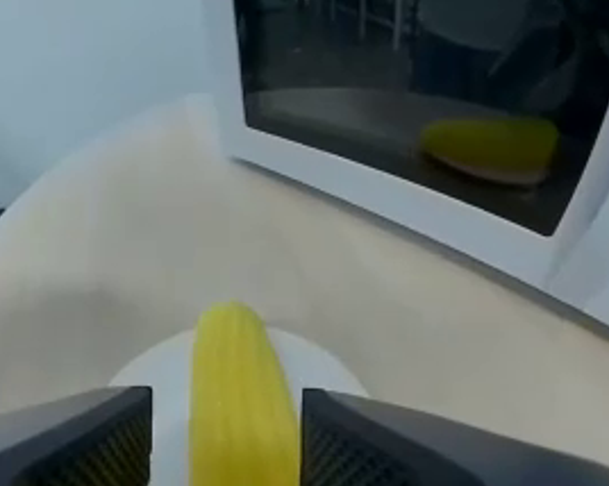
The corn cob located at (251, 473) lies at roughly 11cm from the camera.
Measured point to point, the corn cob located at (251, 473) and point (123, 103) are 130cm apart.
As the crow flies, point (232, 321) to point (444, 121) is 18cm.
